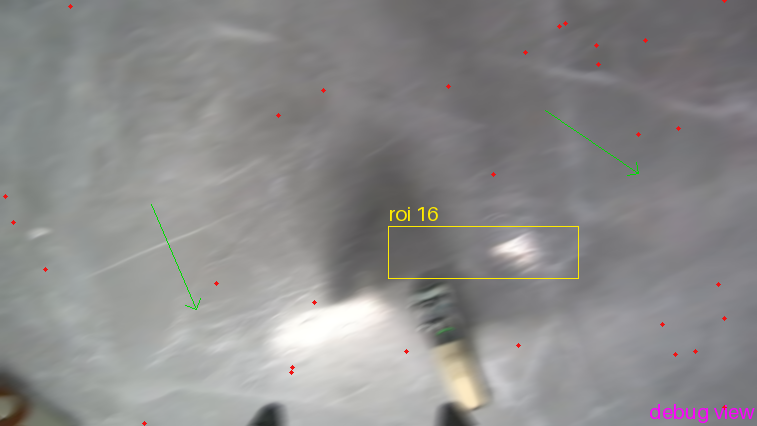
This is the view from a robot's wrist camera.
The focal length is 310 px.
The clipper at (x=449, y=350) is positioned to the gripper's right.
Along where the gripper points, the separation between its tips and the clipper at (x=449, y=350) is 1.2 inches.
